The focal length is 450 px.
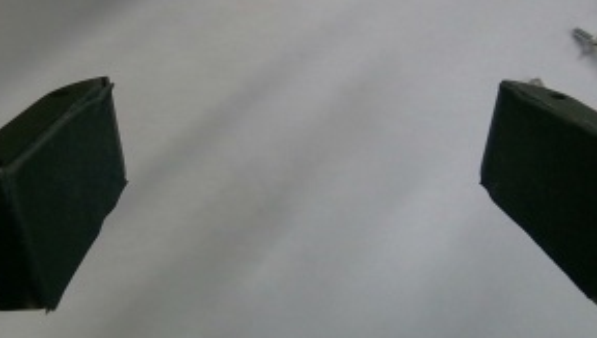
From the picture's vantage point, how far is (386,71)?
0.567ft

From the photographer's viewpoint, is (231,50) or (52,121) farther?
(231,50)

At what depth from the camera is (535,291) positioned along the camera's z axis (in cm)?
15.3

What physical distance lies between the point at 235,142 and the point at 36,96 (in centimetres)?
8.0

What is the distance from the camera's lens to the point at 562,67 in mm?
175

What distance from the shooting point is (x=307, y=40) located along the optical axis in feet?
0.578

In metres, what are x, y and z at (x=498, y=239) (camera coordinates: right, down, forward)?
(0.068, 0.024, 0.158)

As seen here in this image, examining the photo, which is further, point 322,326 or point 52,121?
point 322,326

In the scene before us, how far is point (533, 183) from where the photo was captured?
8.8cm

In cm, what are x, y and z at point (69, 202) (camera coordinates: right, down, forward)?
(-4.1, 0.6, 7.9)

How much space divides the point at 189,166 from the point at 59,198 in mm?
86

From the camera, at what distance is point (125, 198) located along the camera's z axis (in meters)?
0.158

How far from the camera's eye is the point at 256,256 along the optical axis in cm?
15.4

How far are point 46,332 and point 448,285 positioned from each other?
133 mm

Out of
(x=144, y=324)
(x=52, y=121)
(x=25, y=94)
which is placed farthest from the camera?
(x=25, y=94)

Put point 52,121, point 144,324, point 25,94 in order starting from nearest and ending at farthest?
point 52,121
point 144,324
point 25,94

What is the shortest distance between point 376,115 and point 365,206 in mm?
35

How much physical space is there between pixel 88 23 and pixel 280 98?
8.6cm

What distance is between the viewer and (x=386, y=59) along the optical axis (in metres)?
0.174

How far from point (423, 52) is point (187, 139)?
0.097 metres

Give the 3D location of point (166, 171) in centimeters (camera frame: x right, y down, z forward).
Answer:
(-4.8, 0.1, 16.1)

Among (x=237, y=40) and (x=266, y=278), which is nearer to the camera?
(x=266, y=278)

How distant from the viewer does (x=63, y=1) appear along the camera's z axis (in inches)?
7.04
